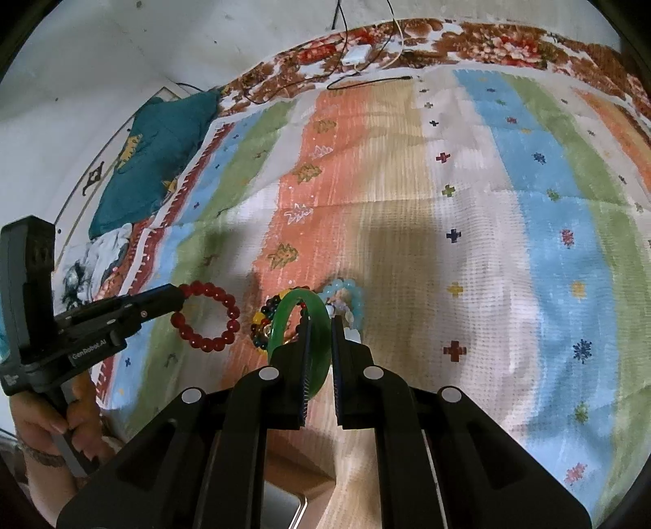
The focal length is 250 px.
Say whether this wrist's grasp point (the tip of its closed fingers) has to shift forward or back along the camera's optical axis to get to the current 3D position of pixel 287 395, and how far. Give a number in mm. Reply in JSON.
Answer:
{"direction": "back", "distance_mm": 59}

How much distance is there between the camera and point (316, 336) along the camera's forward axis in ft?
0.401

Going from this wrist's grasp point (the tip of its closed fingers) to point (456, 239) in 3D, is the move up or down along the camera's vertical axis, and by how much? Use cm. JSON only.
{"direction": "up", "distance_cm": 6.3}

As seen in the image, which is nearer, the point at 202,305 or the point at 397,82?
the point at 202,305

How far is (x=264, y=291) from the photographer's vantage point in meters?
0.280

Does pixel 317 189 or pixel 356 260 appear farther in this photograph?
pixel 317 189

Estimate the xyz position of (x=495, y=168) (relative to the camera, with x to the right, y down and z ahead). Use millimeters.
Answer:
(203, -117, 230)

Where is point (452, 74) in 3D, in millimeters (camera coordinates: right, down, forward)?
(275, -414, 366)

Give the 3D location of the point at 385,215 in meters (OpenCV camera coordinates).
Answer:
(0.067, -0.057, 0.267)

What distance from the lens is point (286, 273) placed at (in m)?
0.280

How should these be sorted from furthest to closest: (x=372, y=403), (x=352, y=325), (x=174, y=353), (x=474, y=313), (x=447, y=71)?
1. (x=447, y=71)
2. (x=174, y=353)
3. (x=352, y=325)
4. (x=474, y=313)
5. (x=372, y=403)

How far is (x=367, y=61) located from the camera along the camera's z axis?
1.672ft

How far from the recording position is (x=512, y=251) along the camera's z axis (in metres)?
0.188

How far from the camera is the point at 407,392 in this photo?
6.8cm

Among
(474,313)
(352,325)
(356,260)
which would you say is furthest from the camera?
(356,260)

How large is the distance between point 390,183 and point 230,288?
240 millimetres

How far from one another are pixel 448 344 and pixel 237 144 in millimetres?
579

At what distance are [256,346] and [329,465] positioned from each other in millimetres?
142

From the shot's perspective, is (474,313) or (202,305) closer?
(474,313)

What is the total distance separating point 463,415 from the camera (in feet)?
0.181

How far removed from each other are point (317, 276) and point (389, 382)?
19.5cm

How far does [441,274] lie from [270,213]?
0.792ft

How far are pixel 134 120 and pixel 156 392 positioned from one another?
1.032 m

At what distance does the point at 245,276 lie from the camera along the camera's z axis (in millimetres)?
303

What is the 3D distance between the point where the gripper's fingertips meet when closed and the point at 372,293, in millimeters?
112

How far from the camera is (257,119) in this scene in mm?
554

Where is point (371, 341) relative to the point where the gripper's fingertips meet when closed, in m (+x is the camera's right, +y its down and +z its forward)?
(0.040, 0.029, 0.081)
